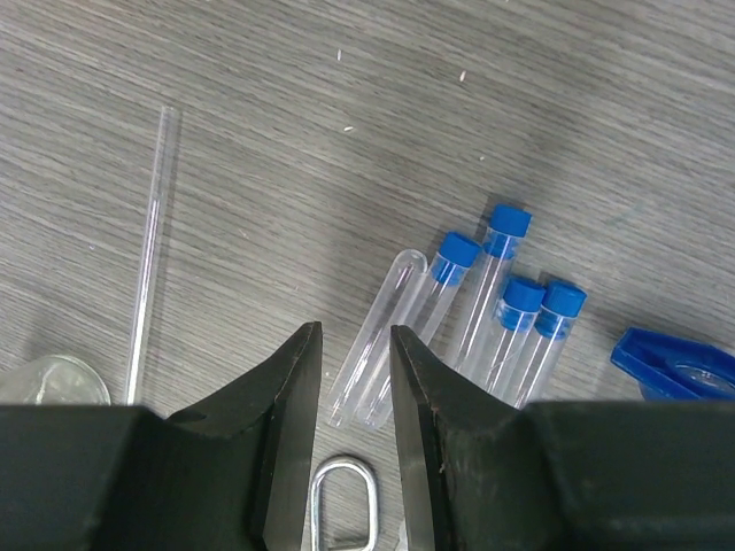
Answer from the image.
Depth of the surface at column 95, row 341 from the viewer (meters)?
About 0.200 m.

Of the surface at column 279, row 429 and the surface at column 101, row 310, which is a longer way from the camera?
The surface at column 101, row 310.

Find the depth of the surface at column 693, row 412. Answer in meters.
About 0.035 m.

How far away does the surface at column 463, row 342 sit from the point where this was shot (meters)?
About 0.172 m.

